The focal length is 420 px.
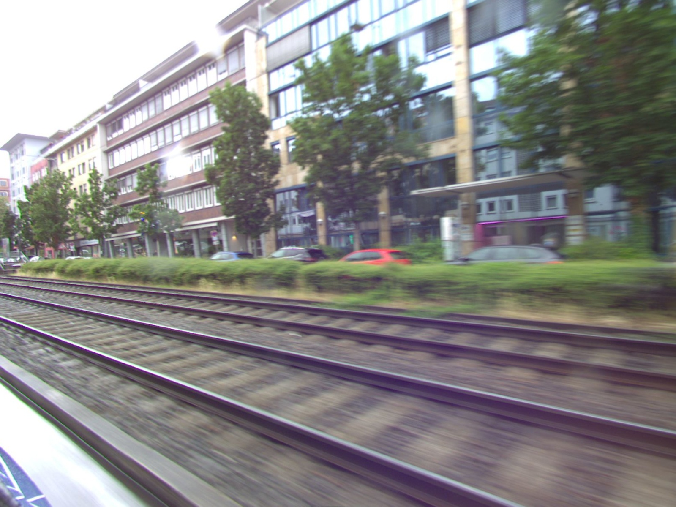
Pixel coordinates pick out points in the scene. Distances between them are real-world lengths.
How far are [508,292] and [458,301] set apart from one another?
3.76 feet

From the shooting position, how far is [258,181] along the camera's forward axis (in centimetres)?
2557

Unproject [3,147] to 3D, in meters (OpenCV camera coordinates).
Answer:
(-60.01, -18.46, 75.15)

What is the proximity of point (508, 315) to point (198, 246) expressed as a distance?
3307cm

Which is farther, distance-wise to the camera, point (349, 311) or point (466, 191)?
point (466, 191)

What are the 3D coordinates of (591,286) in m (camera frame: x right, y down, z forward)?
(4.30, 0.55, 7.17)

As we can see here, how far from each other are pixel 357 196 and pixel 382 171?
438 centimetres

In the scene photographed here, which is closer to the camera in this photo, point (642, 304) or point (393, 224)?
point (642, 304)

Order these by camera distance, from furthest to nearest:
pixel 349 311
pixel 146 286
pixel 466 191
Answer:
1. pixel 466 191
2. pixel 146 286
3. pixel 349 311

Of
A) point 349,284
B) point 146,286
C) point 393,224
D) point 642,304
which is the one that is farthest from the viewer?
point 393,224

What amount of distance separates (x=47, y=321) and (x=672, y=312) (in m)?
12.2

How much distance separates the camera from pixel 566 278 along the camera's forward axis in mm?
7392

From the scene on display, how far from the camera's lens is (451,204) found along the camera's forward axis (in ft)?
69.7

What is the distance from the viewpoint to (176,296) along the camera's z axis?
43.8 feet

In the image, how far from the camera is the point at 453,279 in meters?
8.78

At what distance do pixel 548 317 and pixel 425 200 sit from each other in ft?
51.1

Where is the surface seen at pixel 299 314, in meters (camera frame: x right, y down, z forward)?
(-0.85, 1.31, 9.41)

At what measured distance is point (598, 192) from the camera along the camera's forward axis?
1710 centimetres

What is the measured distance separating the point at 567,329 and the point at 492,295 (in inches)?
70.6

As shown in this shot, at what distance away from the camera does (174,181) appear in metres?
39.1

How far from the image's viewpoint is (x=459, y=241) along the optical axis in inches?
705

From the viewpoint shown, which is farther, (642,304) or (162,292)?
(162,292)

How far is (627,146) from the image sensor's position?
12.2 meters
